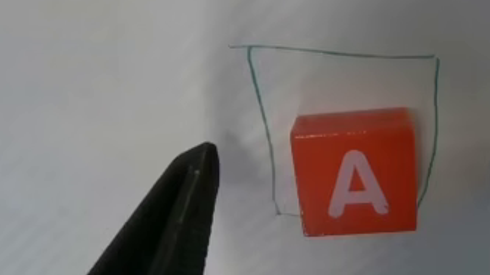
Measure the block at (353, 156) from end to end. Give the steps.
Physical size ≈ 3.1 cm
Endpoints: (351, 112), (358, 233)
Size in pixels = √((358 − 351)² + (233 − 112)²) = 121 px
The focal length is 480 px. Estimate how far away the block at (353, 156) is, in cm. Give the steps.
Distance from the camera = focal length × physical size / size in pixels = 480 × 3.1 / 121 = 12.3 cm
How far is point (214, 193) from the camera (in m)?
0.12
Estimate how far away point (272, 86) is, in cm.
12.6
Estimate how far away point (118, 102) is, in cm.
13.1
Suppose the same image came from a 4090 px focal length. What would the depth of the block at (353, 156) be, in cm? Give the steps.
Distance from the camera = focal length × physical size / size in pixels = 4090 × 3.1 / 121 = 104.8 cm
